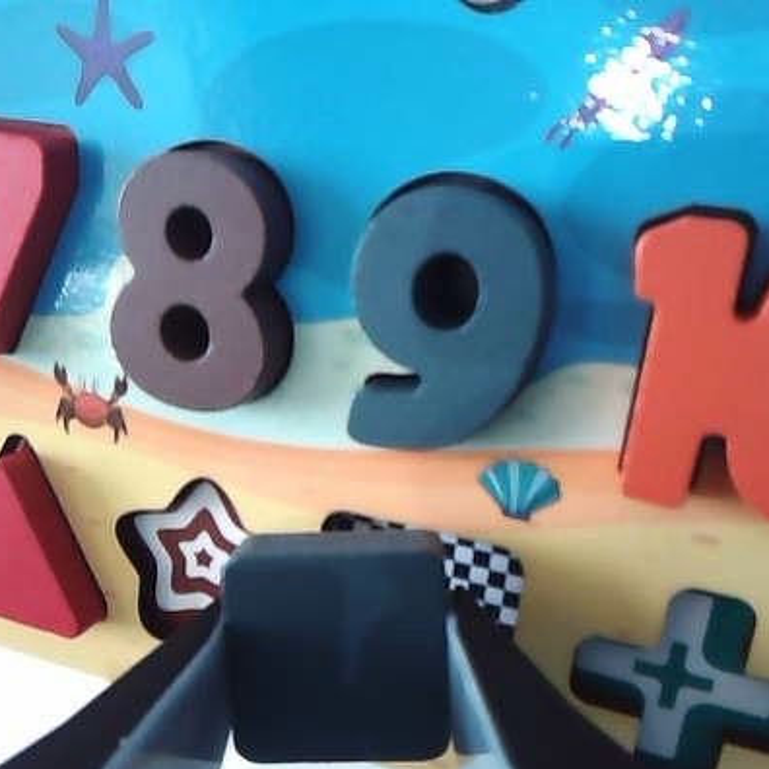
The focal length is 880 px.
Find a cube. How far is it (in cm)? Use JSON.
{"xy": [338, 647], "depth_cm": 12.5}
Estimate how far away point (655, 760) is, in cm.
14.3
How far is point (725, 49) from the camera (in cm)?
10.8
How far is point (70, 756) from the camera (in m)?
0.094
